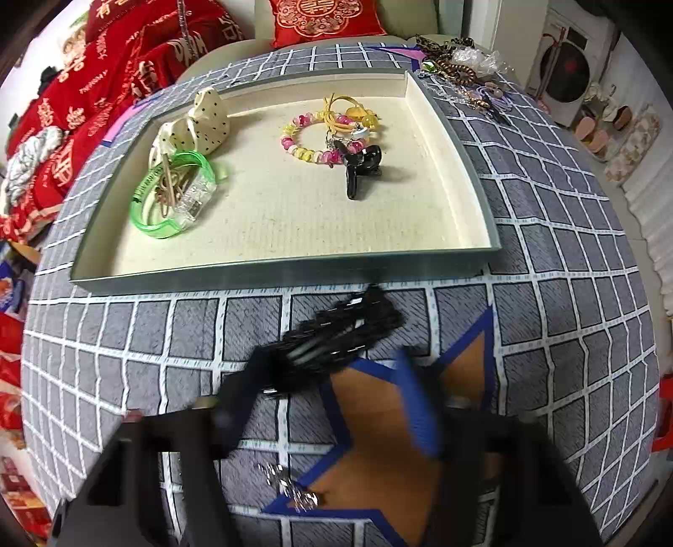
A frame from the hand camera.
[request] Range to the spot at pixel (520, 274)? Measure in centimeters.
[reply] 13.3 centimeters
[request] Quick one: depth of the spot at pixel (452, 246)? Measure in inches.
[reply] 5.6 inches
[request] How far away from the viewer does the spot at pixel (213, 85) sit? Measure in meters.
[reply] 0.277 meters
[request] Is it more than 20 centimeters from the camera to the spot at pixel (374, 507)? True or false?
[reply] false
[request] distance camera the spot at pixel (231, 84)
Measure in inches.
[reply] 10.3 inches
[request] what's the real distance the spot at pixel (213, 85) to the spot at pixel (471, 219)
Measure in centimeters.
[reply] 40.5 centimeters
